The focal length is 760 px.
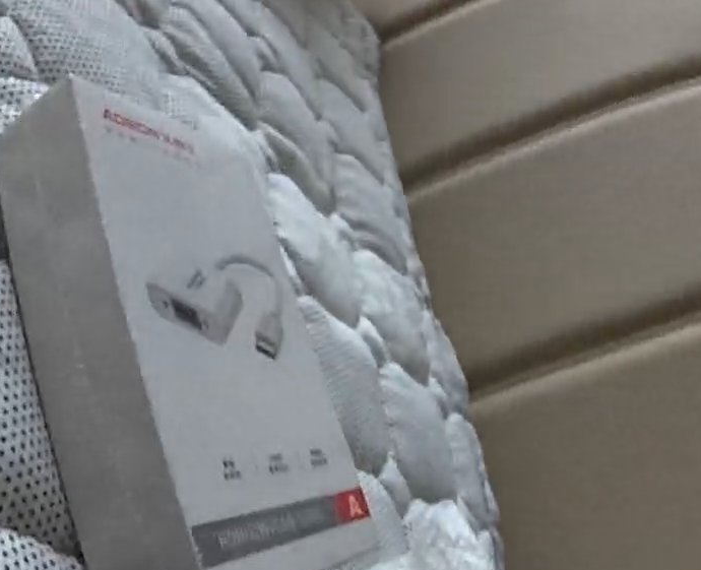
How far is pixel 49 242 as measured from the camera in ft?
0.501

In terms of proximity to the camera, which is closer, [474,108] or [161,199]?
[161,199]

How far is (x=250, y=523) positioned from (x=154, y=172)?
8.2 centimetres

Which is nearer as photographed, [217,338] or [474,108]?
[217,338]

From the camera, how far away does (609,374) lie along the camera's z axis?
391 millimetres

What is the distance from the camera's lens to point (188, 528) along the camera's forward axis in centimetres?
12.7

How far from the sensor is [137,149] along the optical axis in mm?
169

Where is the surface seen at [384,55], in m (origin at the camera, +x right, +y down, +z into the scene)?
(0.026, -0.180, 0.573)

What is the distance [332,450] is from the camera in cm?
18.3

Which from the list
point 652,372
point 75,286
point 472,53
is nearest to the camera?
point 75,286

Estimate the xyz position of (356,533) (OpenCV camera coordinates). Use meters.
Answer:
(0.001, 0.061, 0.178)

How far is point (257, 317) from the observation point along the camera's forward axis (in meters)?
0.180

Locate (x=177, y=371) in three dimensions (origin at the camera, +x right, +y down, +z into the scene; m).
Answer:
(-0.034, 0.016, 0.145)

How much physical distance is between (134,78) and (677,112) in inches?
15.30

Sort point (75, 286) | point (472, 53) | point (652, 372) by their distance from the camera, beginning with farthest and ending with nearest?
point (472, 53)
point (652, 372)
point (75, 286)

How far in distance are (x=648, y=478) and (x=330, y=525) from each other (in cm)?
25.0

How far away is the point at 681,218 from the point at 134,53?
33.7 cm

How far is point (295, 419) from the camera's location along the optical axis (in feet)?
0.575

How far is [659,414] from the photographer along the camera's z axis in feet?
1.232

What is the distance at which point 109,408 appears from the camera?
13.8cm

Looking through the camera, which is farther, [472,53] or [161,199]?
[472,53]

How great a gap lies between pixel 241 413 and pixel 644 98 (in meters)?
0.448

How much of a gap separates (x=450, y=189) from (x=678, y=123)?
169 millimetres
